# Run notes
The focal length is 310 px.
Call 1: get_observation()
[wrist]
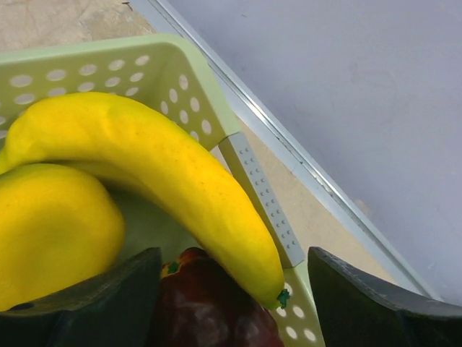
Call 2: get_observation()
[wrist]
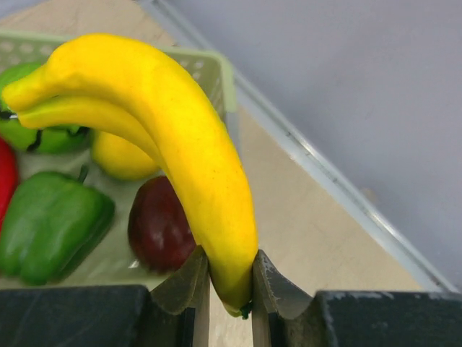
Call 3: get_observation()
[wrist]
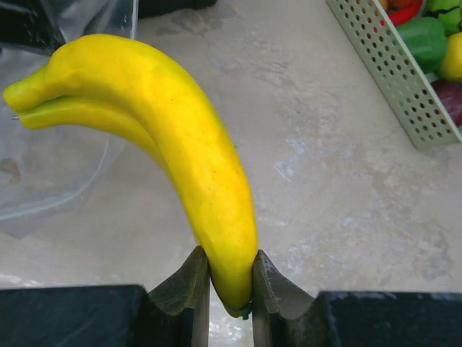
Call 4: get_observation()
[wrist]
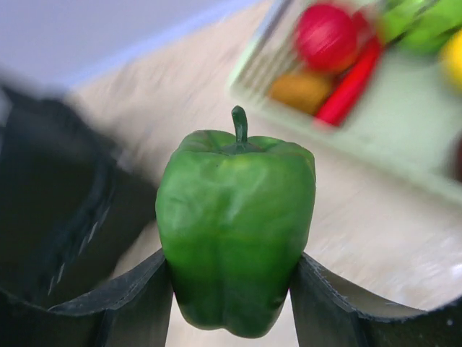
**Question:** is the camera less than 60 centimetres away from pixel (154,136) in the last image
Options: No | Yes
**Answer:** Yes

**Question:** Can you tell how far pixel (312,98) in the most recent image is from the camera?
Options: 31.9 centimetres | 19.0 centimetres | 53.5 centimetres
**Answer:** 31.9 centimetres

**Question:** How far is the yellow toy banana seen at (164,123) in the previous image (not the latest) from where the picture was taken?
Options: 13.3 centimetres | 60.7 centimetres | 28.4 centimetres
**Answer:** 13.3 centimetres

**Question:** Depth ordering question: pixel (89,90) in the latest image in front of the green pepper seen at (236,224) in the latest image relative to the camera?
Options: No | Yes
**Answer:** No

